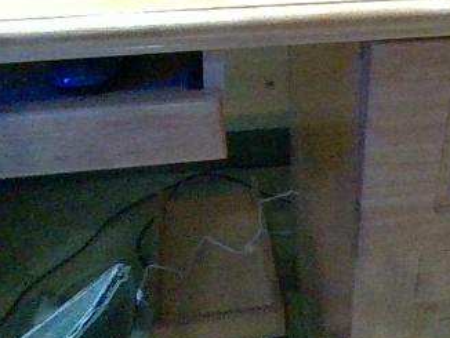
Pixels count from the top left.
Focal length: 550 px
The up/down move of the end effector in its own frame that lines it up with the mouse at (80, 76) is 61mm down.
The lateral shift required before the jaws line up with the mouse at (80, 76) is 159mm left.
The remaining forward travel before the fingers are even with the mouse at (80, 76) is 265mm.
